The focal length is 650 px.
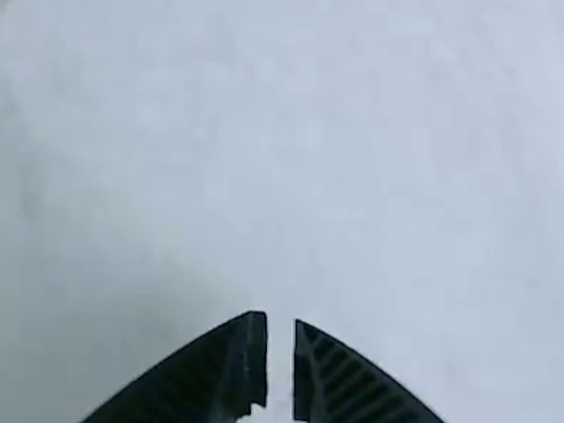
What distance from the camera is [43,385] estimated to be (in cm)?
21.6

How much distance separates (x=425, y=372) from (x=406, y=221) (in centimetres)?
4.8

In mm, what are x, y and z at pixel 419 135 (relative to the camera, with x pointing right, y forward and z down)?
(45, 211, -25)

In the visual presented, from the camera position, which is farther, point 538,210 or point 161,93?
point 161,93

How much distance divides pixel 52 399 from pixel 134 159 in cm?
8.4

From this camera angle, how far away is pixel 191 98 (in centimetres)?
22.8

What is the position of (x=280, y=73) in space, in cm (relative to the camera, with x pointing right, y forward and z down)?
(0.0, 22.4, -4.7)

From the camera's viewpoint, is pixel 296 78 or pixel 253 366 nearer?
pixel 253 366

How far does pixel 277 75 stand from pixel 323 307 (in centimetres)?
8.1

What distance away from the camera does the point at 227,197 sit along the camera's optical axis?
219 mm

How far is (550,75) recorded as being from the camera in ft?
0.67

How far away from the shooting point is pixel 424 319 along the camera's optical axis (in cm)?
19.8

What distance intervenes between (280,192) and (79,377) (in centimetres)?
9.0

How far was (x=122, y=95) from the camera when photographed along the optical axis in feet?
0.77

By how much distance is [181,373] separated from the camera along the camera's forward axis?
11.5 centimetres

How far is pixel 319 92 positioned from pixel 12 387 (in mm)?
143

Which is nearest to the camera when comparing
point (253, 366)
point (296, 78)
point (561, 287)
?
point (253, 366)

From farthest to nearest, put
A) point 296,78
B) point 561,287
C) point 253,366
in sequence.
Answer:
point 296,78, point 561,287, point 253,366

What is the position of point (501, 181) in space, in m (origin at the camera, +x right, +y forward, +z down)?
(0.069, 0.202, -0.010)

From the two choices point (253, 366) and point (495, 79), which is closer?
point (253, 366)

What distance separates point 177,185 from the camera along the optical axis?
223mm

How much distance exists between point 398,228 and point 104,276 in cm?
10.0

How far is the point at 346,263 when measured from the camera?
0.678 feet
